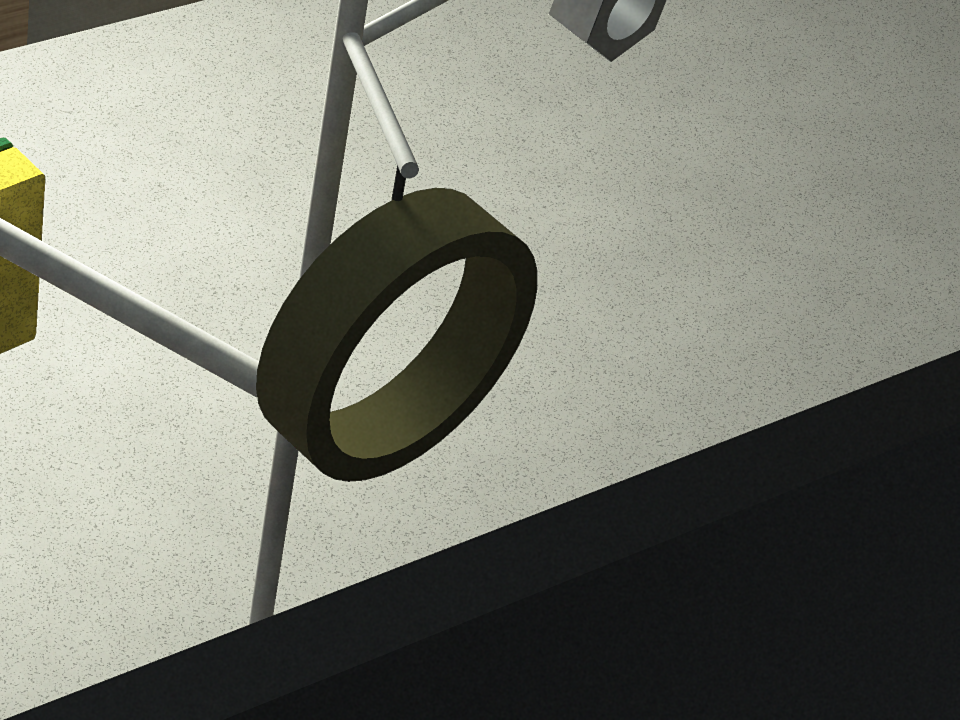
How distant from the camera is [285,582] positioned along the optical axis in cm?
127.5

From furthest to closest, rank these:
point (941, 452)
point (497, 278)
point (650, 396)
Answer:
point (650, 396), point (497, 278), point (941, 452)

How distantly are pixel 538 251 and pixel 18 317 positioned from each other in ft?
1.559

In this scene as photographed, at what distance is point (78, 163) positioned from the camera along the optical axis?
1.473 meters

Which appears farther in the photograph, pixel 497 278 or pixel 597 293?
pixel 597 293

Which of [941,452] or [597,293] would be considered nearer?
[941,452]

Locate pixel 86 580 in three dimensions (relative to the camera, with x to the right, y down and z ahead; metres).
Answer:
(-0.183, 0.102, 1.256)

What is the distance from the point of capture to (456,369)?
2.850 ft

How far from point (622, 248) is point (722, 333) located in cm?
8.0

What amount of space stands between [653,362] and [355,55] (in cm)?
59.6

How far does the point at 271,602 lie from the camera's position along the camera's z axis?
1054 mm

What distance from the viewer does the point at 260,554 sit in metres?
1.037

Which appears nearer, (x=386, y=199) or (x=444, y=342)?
(x=444, y=342)

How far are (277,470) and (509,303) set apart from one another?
183mm

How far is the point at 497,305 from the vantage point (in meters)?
0.858

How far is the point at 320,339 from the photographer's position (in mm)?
795

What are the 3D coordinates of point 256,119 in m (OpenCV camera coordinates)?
(-0.126, -0.135, 1.524)

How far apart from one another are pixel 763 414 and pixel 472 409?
1.837ft

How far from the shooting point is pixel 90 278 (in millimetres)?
976

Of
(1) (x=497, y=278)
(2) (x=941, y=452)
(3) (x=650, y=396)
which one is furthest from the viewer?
(3) (x=650, y=396)

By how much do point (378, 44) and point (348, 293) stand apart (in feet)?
2.681

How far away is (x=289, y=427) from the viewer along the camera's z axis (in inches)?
32.17

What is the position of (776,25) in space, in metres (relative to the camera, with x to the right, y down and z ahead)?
(0.183, -0.206, 1.671)
